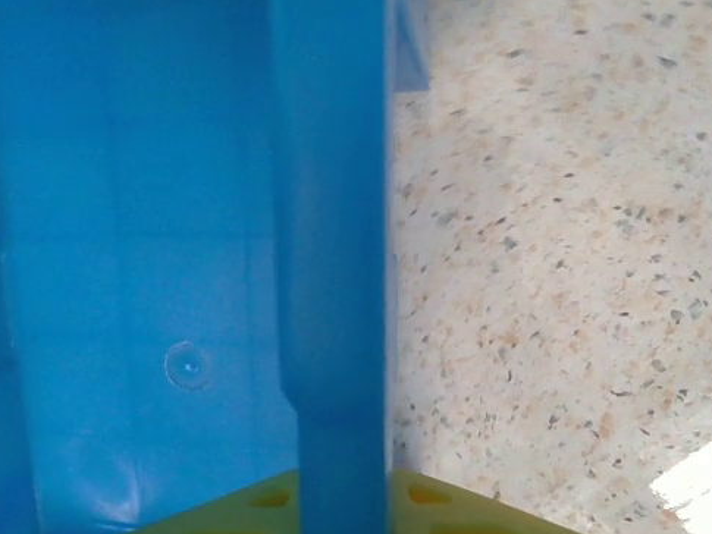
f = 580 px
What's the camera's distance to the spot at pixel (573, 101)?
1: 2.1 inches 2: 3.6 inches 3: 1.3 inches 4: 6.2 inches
4
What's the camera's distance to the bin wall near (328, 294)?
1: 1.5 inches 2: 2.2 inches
2
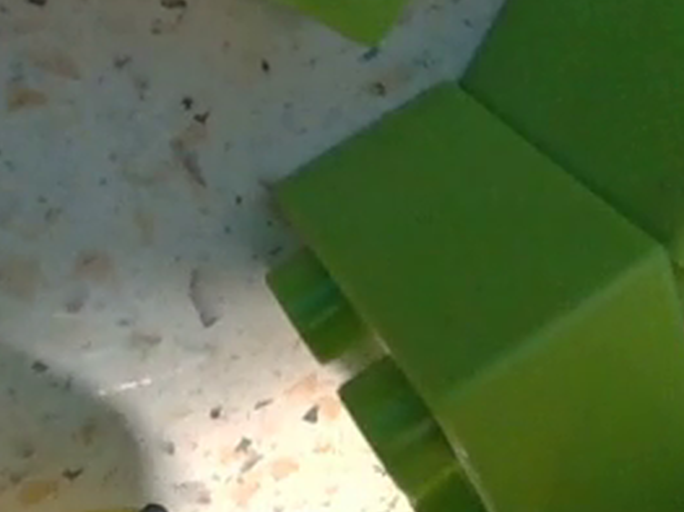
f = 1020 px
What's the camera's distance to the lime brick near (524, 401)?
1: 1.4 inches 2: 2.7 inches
2
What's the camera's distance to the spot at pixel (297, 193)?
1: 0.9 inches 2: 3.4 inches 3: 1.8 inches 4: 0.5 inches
2
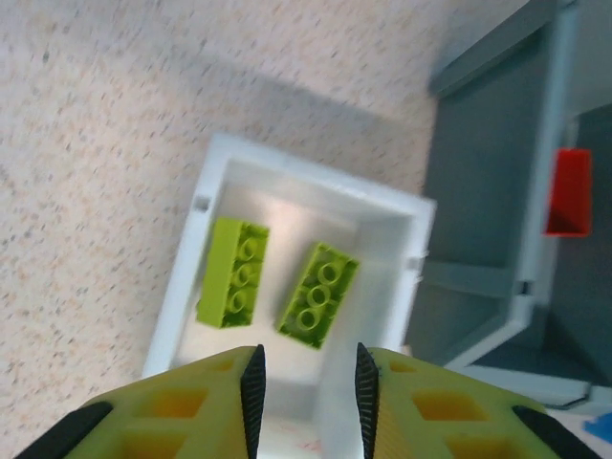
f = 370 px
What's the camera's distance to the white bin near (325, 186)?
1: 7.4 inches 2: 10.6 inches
1
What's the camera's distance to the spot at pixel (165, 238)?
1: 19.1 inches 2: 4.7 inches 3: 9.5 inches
3
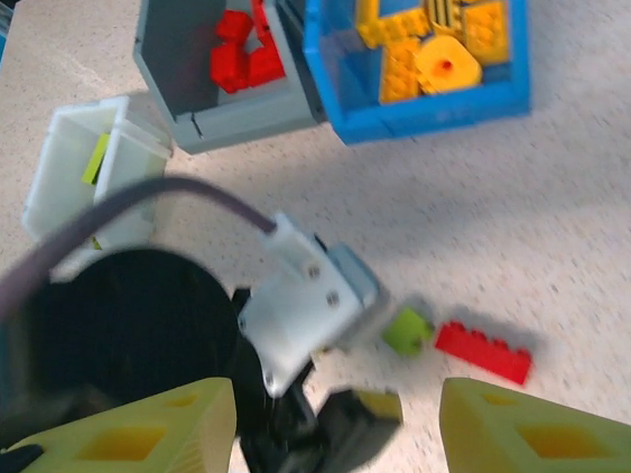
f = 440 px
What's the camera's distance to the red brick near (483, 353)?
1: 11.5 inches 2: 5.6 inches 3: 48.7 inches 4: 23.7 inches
1
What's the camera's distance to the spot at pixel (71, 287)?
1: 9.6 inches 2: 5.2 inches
2
